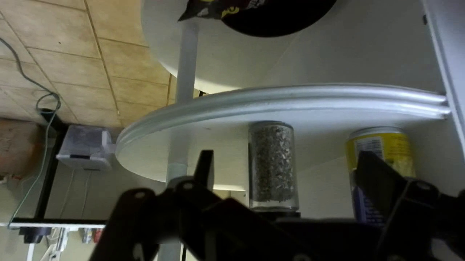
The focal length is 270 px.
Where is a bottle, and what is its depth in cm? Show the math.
Pixel: (273, 167)
Edge pixels: (271, 121), (274, 216)
Apparent span = √((274 − 271)² + (216 − 121)²) = 95 px
True span ≈ 8.1 cm
Depth = focal length × true span / apparent span = 270 × 8.1 / 95 = 23.0 cm
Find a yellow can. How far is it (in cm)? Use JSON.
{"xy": [397, 148], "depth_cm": 24.2}
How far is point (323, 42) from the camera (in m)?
0.419
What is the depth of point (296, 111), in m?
0.220
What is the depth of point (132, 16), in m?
1.018
